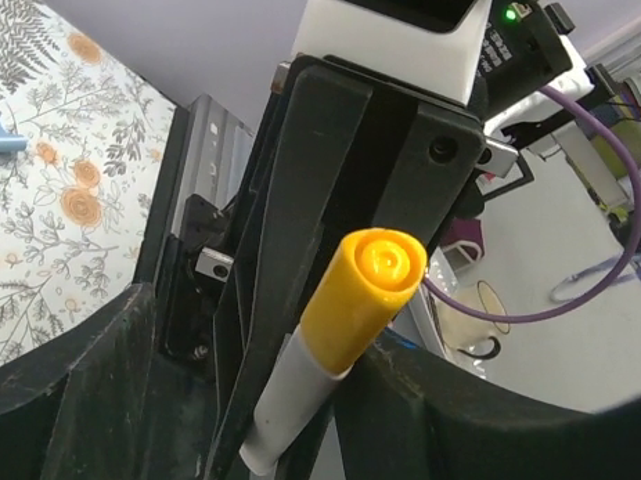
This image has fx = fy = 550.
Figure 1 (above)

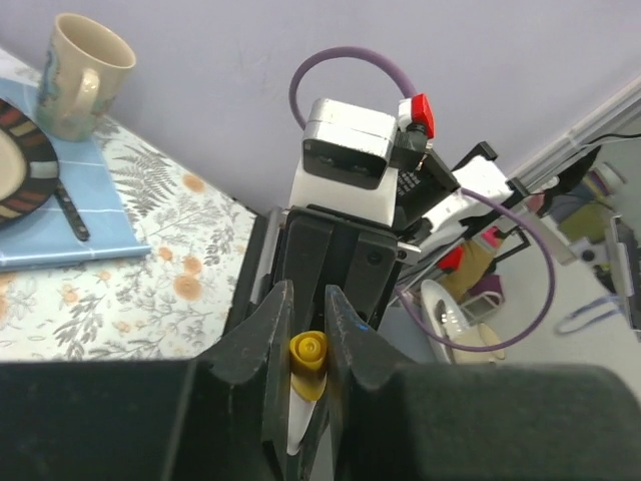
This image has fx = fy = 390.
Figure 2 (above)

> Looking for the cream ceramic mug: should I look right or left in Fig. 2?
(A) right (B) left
(B)
